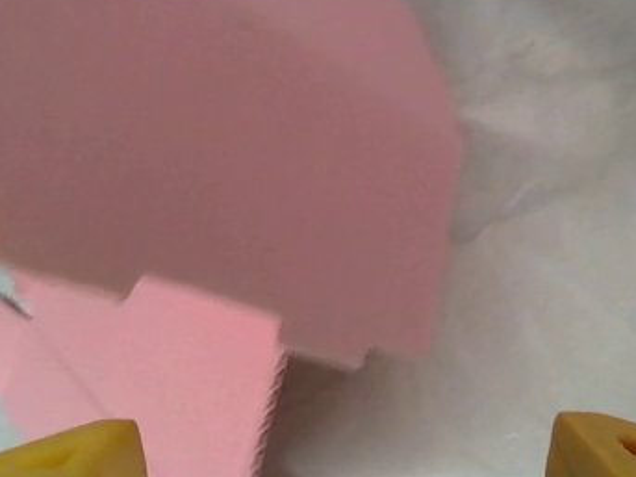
Input: Tell me if point [401, 244] is farther away than point [134, 95].
Output: Yes
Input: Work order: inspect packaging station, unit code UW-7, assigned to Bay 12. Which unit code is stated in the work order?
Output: The stated unit code is UW-7.
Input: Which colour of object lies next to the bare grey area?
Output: A pink object
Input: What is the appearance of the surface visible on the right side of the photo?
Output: Pale grey, with wrinkle-like markings
Input: Which of these two is further from the camera: point [635, 370], point [127, 67]?
Output: point [635, 370]
Input: depth from camera for the point at [156, 86]
In inches, please. Digits only.
Output: 3.6
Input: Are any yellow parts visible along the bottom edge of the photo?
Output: Yes, yellow parts are visible in both bottom corners.
Input: Work out how far the point at [156, 86] is from point [127, 67]. In inches, please. Digits only.
Output: 0.2
